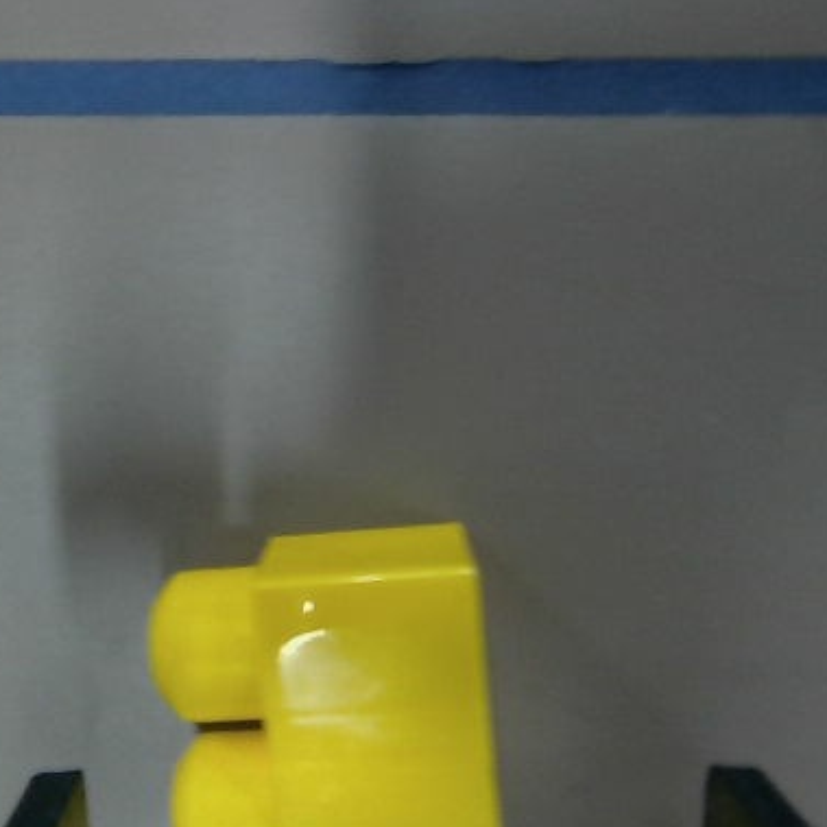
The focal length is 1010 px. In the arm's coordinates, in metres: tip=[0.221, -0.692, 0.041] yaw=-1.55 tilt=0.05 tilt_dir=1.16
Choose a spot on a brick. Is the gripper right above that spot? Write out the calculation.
Brick: at (352, 732)
Where the gripper would land: (399, 765)
Gap right in the picture: about -0.007 m
Gap up in the picture: about 0.007 m
Picture right, in the arm's axes = (cos(yaw), sin(yaw)) = (cos(-1.55), sin(-1.55)) = (0.021, -1.000)
Picture up, in the arm's axes = (-sin(yaw), cos(yaw)) = (1.000, 0.021)
Move = gap right * picture right + gap up * picture up = -0.007 * (0.021, -1.000) + 0.007 * (1.000, 0.021) = (0.007, 0.007) m
Target = tip + move = (0.221, -0.692) + (0.007, 0.007) = (0.228, -0.685) m
Length of the move = sqrt(0.007^2 + 0.007^2) = 0.010 m
Lined up (within 0.02 m)? 0.010 < 0.02, so yes
